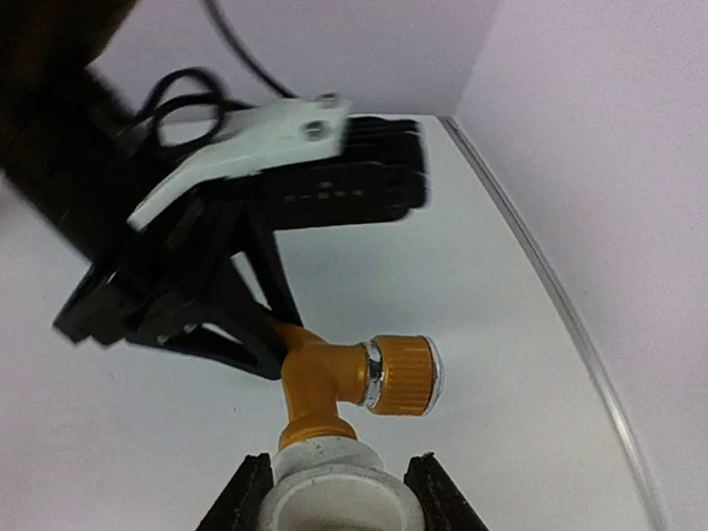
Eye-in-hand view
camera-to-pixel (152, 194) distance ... 5 inches
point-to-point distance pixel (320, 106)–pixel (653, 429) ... 20 inches
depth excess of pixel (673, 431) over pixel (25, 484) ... 5 inches
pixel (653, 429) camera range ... 15 inches
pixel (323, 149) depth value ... 4 inches
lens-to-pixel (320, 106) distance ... 5 inches
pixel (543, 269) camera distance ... 20 inches
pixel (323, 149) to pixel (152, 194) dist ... 2 inches
